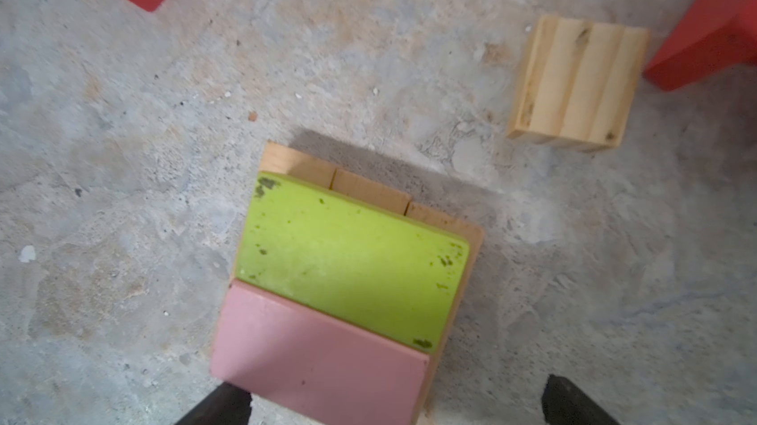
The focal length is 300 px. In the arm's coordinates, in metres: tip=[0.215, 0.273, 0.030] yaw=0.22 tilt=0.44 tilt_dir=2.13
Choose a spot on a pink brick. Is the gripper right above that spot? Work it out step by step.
Pink brick: pixel (319, 365)
Spot straight below the gripper: (391, 395)
Gap right in the picture ≈ -0.019 m
Gap up in the picture ≈ 0.013 m
Picture right, in the arm's axes = (cos(yaw), sin(yaw)) = (cos(0.22), sin(0.22)) = (0.976, 0.218)
Picture up, in the arm's axes = (-sin(yaw), cos(yaw)) = (-0.218, 0.976)
Move = gap right · picture right + gap up · picture up = -0.019 · (0.976, 0.218) + 0.013 · (-0.218, 0.976) = (-0.021, 0.009) m
Goal = tip + move = (0.215, 0.273) + (-0.021, 0.009) = (0.194, 0.282) m
Distance to move = √((-0.021)² + 0.009²) = 0.023 m
Lined up (within 0.02 m)? 0.023 ≥ 0.02, so no
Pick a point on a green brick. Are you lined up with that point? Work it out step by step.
Green brick: pixel (352, 258)
Spot straight below the gripper: (391, 395)
Gap right in the picture ≈ -0.008 m
Gap up in the picture ≈ 0.042 m
Picture right, in the arm's axes = (cos(yaw), sin(yaw)) = (cos(0.22), sin(0.22)) = (0.976, 0.218)
Picture up, in the arm's axes = (-sin(yaw), cos(yaw)) = (-0.218, 0.976)
Move = gap right · picture right + gap up · picture up = -0.008 · (0.976, 0.218) + 0.042 · (-0.218, 0.976) = (-0.017, 0.039) m
Goal = tip + move = (0.215, 0.273) + (-0.017, 0.039) = (0.198, 0.312) m
Distance to move = √((-0.017)² + 0.039²) = 0.043 m
Lined up (within 0.02 m)? 0.043 ≥ 0.02, so no
